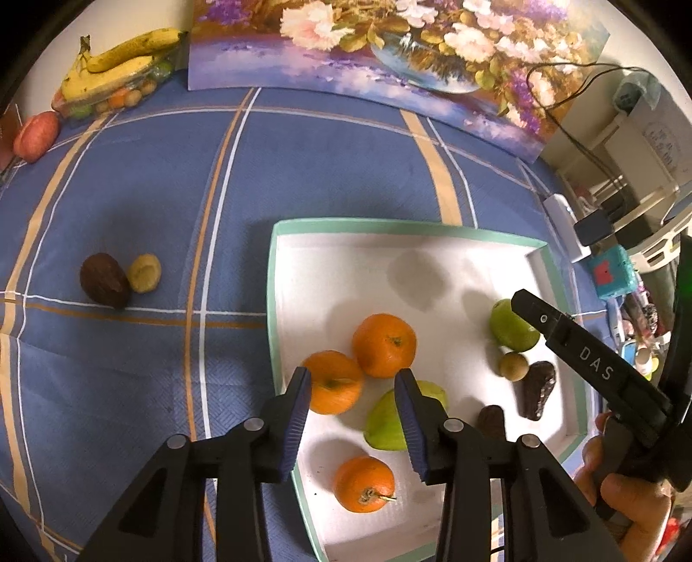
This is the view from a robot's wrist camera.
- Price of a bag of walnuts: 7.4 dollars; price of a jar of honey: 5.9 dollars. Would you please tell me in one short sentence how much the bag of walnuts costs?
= The bag of walnuts costs 7.4 dollars.
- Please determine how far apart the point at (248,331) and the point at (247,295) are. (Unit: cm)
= 2.3
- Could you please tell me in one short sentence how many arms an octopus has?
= An octopus has eight arms.
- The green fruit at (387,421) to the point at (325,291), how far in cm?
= 9.1
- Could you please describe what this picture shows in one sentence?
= Black gripper jaws reach over a white tray with a green rim holding orange, green and dark brown fruit-like items, on a table with a blue striped cloth.
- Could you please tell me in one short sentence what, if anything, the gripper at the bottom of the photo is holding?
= Its jaws are open and it doesn't appear to be holding anything.
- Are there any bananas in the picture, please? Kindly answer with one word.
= Yes
